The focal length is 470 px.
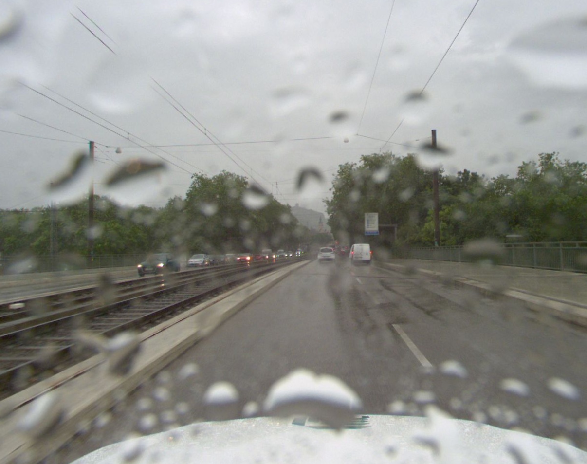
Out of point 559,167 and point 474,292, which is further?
point 559,167

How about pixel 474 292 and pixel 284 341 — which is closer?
pixel 284 341

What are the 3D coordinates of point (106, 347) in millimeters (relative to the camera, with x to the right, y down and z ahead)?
(-2698, 1670, 7093)

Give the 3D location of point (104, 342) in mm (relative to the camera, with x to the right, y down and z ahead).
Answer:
(-2779, 1614, 7210)

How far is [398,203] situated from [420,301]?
54.1 meters

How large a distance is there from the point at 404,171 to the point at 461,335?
61.1m

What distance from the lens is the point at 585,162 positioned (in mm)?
52741

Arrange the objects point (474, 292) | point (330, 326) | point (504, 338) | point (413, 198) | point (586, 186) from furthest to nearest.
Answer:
1. point (413, 198)
2. point (586, 186)
3. point (474, 292)
4. point (330, 326)
5. point (504, 338)

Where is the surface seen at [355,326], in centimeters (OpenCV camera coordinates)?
(110, 163, 813)

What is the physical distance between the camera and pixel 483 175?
5748cm

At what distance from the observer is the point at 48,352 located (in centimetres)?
714

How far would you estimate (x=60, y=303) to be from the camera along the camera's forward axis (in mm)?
13417

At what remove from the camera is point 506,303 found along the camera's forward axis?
37.1 ft

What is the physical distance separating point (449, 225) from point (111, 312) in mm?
48703

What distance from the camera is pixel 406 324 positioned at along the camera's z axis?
8.30 metres

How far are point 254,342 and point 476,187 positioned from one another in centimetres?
5533

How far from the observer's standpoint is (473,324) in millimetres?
8203

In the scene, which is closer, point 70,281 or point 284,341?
point 284,341

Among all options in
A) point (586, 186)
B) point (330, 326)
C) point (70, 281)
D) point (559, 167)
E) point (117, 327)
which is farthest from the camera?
point (559, 167)

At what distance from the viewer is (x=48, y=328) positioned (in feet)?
28.1

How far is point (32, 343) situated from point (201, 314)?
2.68 m

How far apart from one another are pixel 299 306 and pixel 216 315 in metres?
2.50

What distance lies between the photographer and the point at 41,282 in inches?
1072
